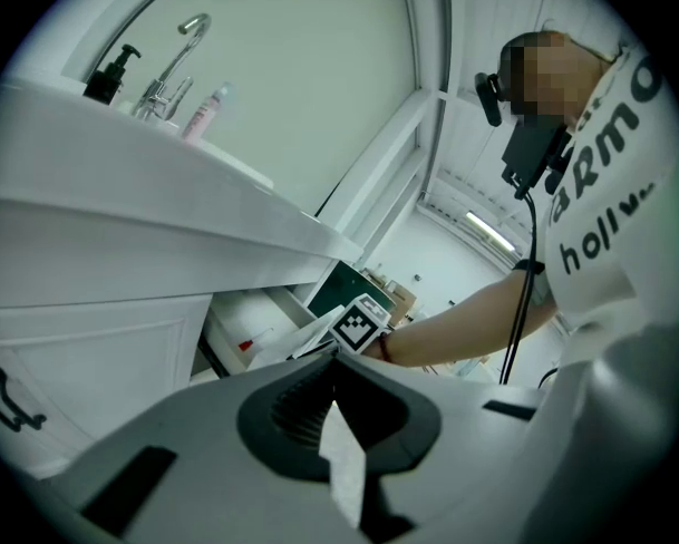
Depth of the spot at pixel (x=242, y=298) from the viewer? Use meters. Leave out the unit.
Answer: 0.39
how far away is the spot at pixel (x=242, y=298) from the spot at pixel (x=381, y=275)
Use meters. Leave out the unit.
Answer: 2.59
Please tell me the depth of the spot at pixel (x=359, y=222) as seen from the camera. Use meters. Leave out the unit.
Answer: 2.07
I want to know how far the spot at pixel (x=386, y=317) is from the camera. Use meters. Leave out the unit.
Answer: 0.27
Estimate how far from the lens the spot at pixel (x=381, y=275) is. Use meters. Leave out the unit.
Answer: 2.79
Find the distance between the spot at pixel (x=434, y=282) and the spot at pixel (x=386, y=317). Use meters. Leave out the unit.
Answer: 3.79
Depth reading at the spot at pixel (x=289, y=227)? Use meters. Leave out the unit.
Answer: 0.17
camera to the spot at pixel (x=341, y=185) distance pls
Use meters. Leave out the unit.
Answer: 1.30
